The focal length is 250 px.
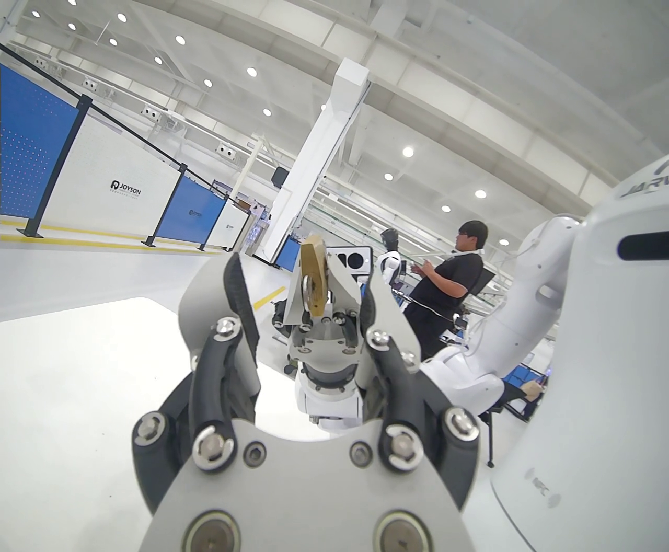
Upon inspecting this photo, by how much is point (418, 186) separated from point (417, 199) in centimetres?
38.0

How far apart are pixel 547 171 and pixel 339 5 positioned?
5557 mm

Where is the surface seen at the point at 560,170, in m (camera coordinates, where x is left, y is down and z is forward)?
(-5.164, -2.295, 4.914)

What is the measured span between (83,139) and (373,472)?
304.5 cm

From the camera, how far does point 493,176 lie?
5.618 meters

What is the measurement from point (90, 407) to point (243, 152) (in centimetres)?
750.8

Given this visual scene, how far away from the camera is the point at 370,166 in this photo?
7.064 meters

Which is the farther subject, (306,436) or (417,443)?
(306,436)

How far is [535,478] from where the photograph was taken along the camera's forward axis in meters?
0.244

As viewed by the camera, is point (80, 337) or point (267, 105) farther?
point (267, 105)

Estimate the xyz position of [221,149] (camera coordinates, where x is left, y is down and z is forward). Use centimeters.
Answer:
(260.6, -355.7, 677.8)

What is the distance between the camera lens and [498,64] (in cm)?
448.0

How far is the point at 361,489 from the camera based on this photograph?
0.204 feet

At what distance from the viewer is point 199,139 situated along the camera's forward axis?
6.785 m

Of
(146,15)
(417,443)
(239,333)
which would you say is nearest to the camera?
(417,443)

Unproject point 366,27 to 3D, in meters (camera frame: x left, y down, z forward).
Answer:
(-1.027, -5.109, 4.777)

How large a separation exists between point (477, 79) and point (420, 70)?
3.930 feet

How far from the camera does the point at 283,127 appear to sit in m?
6.884

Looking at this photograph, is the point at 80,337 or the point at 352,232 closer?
the point at 80,337

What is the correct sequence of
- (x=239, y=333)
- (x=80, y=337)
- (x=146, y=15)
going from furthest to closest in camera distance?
(x=146, y=15)
(x=80, y=337)
(x=239, y=333)

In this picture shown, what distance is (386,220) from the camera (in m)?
7.195

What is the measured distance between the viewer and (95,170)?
226.2 centimetres

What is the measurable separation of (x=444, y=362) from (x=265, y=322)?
2.663m
